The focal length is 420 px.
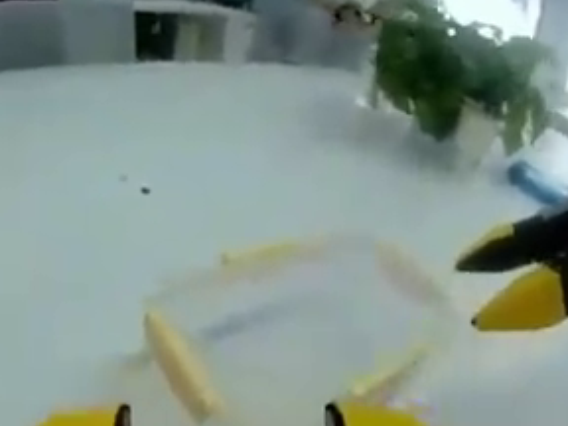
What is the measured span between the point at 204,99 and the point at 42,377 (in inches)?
24.36

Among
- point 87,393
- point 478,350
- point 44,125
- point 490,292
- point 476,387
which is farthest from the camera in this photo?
point 44,125

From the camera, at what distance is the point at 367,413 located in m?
0.09

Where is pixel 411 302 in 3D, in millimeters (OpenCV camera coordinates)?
(117, 80, 363)

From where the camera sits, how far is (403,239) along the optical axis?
45.7 centimetres

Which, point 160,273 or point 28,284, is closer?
point 28,284

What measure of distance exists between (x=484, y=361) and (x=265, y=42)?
6.603ft

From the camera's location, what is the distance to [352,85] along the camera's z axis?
115.6cm

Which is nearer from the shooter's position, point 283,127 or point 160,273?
point 160,273

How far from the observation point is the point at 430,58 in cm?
65.5

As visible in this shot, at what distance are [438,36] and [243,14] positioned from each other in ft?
7.89

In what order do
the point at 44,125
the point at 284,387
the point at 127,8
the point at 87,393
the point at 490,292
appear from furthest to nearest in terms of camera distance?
the point at 127,8 > the point at 44,125 > the point at 490,292 > the point at 284,387 > the point at 87,393

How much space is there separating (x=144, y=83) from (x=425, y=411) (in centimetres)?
75.4

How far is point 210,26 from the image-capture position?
9.494ft

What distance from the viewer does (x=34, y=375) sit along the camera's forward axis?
21.1 centimetres

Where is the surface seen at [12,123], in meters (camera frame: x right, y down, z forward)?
(-0.391, -0.133, 0.509)

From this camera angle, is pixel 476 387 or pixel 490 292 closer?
pixel 476 387

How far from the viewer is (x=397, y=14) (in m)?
0.69

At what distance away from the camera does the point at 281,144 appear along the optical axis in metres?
0.62

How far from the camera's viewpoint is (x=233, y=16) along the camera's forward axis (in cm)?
271.6

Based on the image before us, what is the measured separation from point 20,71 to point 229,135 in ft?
1.79

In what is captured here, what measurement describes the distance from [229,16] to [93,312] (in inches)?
112.76

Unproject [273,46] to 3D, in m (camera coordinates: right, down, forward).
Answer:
(-0.039, -0.834, 1.991)
